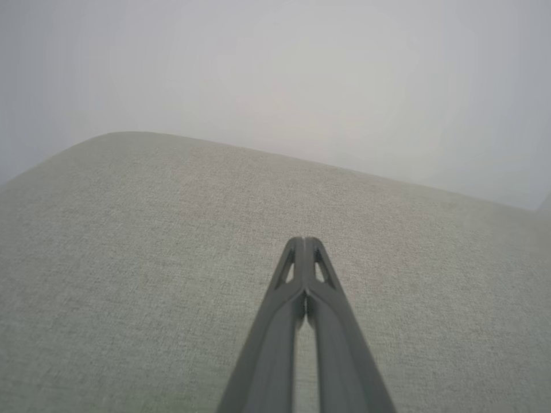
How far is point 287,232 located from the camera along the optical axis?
299mm

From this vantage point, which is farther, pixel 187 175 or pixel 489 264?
pixel 187 175

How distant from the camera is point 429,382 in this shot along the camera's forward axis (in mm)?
191

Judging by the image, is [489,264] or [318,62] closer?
[489,264]

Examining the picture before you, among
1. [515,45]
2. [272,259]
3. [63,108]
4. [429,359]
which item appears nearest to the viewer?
[429,359]

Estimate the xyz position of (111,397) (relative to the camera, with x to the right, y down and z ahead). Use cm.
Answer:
(-9.2, 10.8, 16.8)

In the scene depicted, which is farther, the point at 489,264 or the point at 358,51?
the point at 358,51

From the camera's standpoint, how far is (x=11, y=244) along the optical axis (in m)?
0.25

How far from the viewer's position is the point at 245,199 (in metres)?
0.34

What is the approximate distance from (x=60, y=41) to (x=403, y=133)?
2.556 feet

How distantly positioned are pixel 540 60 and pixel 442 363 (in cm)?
67.7

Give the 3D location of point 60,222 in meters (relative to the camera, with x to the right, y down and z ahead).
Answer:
(-0.199, 0.015, 0.280)

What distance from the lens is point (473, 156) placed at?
63.5 centimetres

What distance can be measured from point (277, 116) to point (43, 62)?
20.78 inches

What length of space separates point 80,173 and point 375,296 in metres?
0.36

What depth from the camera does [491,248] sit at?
317 millimetres

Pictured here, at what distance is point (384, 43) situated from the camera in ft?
1.75

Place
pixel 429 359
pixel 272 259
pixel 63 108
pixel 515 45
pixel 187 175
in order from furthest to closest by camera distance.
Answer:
pixel 63 108 → pixel 515 45 → pixel 187 175 → pixel 272 259 → pixel 429 359

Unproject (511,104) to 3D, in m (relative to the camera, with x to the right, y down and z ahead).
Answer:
(0.527, -0.231, 0.559)

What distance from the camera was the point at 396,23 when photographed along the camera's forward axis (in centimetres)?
50.7

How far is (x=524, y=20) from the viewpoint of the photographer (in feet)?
1.54

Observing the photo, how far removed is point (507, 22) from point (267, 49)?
0.48m

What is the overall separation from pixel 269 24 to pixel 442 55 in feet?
1.18
